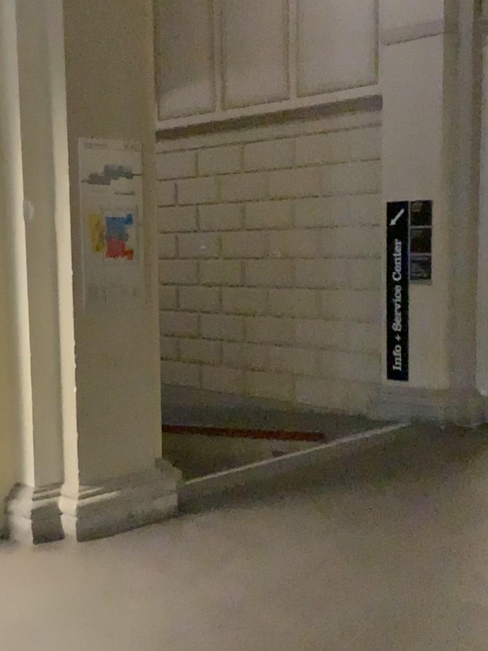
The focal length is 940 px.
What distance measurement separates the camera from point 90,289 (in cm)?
487

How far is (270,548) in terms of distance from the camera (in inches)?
180

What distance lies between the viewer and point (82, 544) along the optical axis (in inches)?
186

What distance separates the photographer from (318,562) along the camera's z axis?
440cm

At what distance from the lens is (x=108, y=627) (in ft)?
12.1

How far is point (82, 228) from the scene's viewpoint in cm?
482

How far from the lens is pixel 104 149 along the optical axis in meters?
4.95
